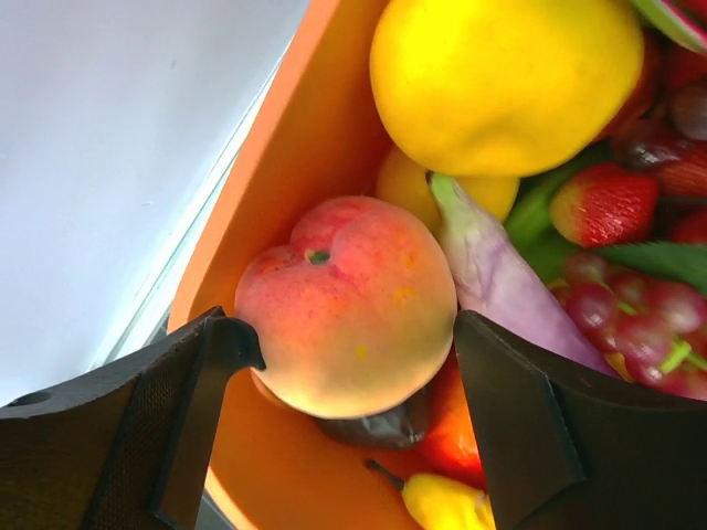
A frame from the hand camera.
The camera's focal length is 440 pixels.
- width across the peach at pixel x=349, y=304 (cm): 7.4
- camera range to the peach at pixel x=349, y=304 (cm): 13.2
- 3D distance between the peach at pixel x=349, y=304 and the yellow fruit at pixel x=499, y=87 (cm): 7.4
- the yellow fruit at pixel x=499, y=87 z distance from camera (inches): 4.6
